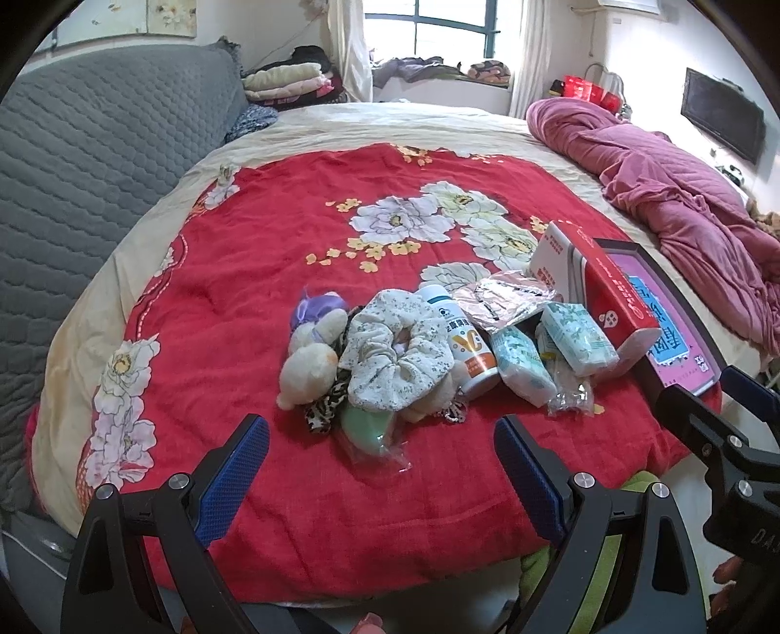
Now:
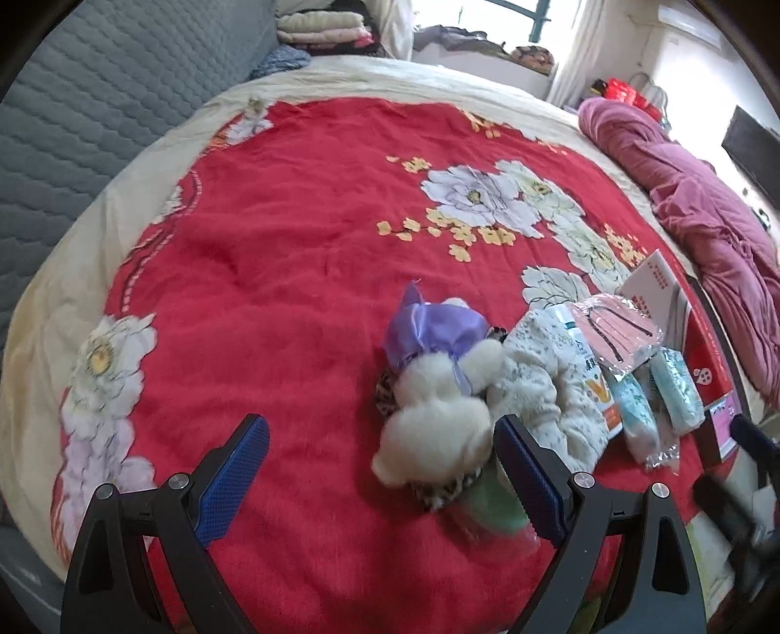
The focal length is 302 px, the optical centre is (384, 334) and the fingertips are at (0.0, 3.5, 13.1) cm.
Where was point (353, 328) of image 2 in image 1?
[282, 327]
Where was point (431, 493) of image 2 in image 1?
[312, 415]
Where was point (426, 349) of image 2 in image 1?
[301, 322]
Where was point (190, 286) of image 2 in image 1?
[183, 315]
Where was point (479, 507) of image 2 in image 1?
[348, 427]
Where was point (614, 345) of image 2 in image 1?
[492, 308]
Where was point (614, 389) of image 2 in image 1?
[492, 343]
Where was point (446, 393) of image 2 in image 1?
[306, 343]
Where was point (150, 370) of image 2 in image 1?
[155, 367]
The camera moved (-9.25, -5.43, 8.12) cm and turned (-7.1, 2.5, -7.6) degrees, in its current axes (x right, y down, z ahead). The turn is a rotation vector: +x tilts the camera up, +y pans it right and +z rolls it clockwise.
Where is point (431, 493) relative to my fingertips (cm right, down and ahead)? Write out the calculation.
Same point in image 1: (312, 415)
Lens distortion: too large to triangulate
Depth ≈ 13.6 cm
Right of the camera ≈ 2.3 cm
Down from the camera ≈ 8.0 cm
Offset = (right, down, depth) − fingertips = (2.3, 8.0, 13.6) − (0.0, 3.5, 13.1) = (2.3, 4.5, 0.5) cm
Between the fingers? no
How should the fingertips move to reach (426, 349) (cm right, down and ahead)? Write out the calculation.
Same point in image 1: (301, 322)
Lens distortion: small
Without the rotation = (301, 322) rotated by (7.1, -2.5, 7.6) degrees = (290, 272)
Shift in x = 290 − 426 = -136 px
Pixels from centre = 290 − 384 = -94 px
Depth = (focal length × move right − pixels from centre × move ahead) ÷ shift = (302 × (-9.25) − (-94) × 8.12) ÷ (-136) = (-2793.5 − (-763.28)) ÷ (-136) = -2030.22 ÷ (-136) = 14.9 cm
Right of the camera = (x − centre x) × depth ÷ focal length = (426 − 384) × 14.9 ÷ 302 = 2.1 cm
Down from the camera = (y − centre y) × depth ÷ focal length = (349 − 334) × 14.9 ÷ 302 = 0.7 cm
Offset = (right, down, depth) − fingertips = (2.1, 0.7, 14.9) − (0.0, 3.5, 13.1) = (2.1, -2.8, 1.8) cm
Between the fingers? no
